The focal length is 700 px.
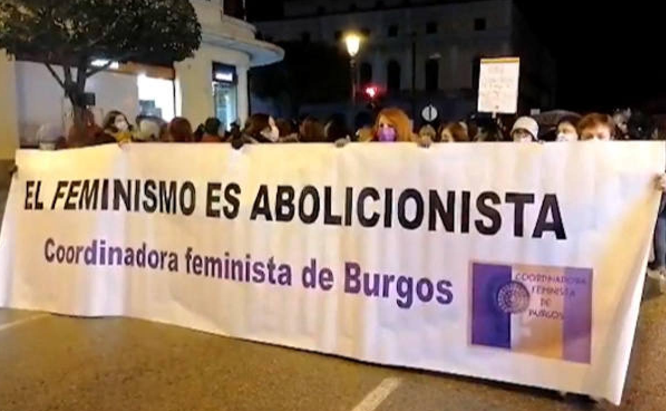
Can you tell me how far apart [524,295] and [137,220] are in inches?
118

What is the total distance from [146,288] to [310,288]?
150 centimetres

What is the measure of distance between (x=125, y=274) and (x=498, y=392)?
3.03 metres

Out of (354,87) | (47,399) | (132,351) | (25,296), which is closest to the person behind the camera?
(47,399)

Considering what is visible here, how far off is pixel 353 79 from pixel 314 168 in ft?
53.4

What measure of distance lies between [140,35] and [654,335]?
805 centimetres

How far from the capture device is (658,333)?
5.31 meters

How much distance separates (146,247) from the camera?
17.9ft

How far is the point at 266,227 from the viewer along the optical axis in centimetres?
492

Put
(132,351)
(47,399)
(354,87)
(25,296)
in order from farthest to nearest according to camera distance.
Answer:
1. (354,87)
2. (25,296)
3. (132,351)
4. (47,399)

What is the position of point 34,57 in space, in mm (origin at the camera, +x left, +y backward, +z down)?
(4541, -10665, -2245)

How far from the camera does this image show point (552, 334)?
406 cm

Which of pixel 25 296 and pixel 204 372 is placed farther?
pixel 25 296

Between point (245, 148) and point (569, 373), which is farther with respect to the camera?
point (245, 148)

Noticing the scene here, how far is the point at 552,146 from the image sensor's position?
4052 millimetres

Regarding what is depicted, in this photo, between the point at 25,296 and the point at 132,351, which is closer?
the point at 132,351

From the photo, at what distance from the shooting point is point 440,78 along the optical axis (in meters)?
58.2

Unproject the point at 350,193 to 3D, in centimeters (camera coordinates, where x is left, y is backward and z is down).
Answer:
(-12, -461, -8)

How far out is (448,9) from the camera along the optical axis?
59.6 meters

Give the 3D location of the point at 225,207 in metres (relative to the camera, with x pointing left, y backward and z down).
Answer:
(0.78, -5.10, 0.02)

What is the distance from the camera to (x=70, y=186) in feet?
19.0

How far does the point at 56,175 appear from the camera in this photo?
19.3 feet

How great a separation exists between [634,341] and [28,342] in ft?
14.4
